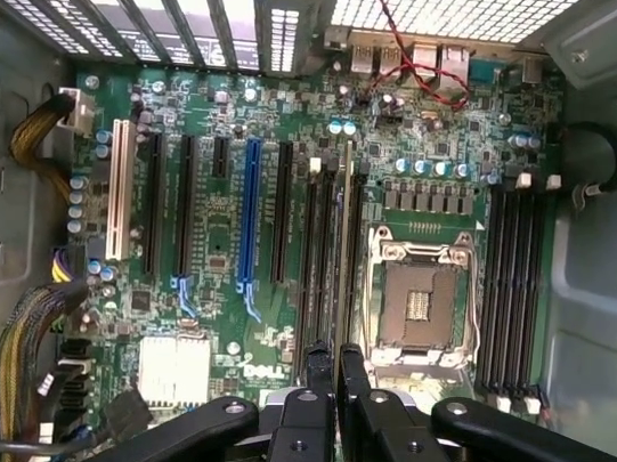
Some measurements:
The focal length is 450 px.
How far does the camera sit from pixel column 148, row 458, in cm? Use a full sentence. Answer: In this image, the depth of pixel column 148, row 458 is roughly 8.1cm.
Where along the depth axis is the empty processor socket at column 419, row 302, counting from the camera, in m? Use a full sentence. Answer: The camera is separated from the empty processor socket at column 419, row 302 by 0.301m.
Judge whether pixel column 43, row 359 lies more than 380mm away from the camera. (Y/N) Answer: N
